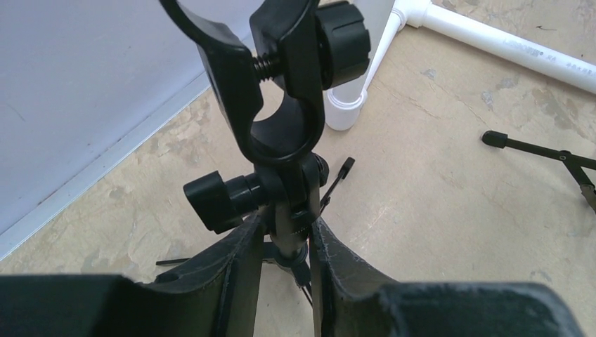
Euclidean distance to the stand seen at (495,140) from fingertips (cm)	26.5
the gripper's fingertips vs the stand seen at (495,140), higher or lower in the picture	lower
